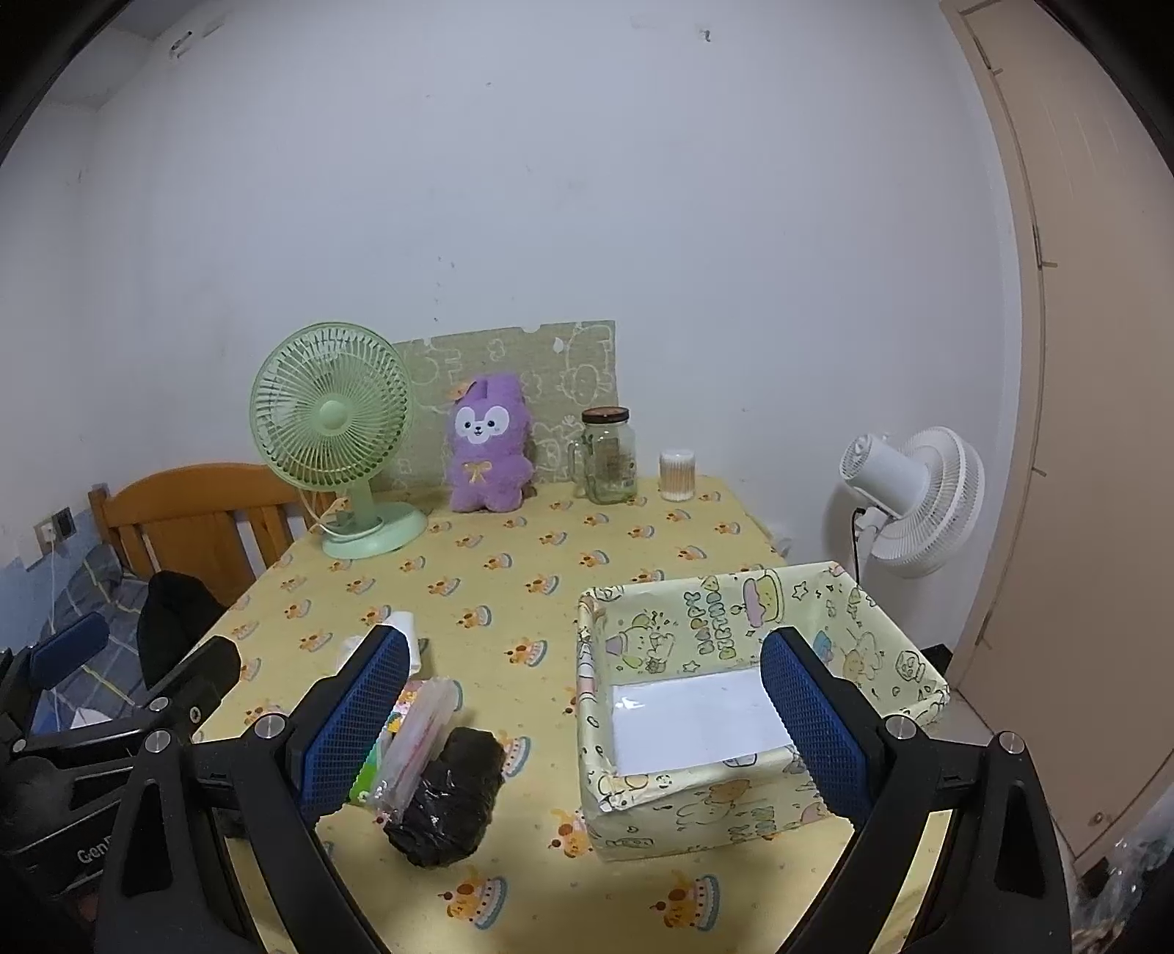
width of the purple plush toy in scene (centimetres): 11.9
estimated 3D distance, the purple plush toy at 491,468 to the white sheet at 695,720 (centimetres): 49.3
the box depth value (centimetres): 31.2
